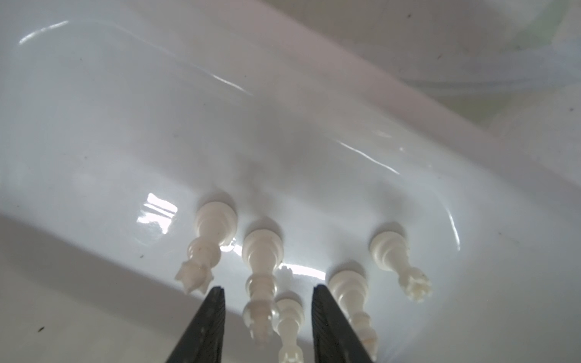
<question>Camera distance of point (215,164)?
A. 11 cm
B. 7 cm
C. 18 cm</question>
<answer>A. 11 cm</answer>
<question>Point (220,238) is how far from point (11,115)?
A. 10 cm
B. 5 cm</question>
<answer>A. 10 cm</answer>
<question>From where this photo was taken, how far away is point (343,141)?
A. 7 cm
B. 11 cm</question>
<answer>B. 11 cm</answer>
<question>Camera distance of point (220,238)?
A. 11 cm
B. 17 cm
C. 7 cm</question>
<answer>A. 11 cm</answer>
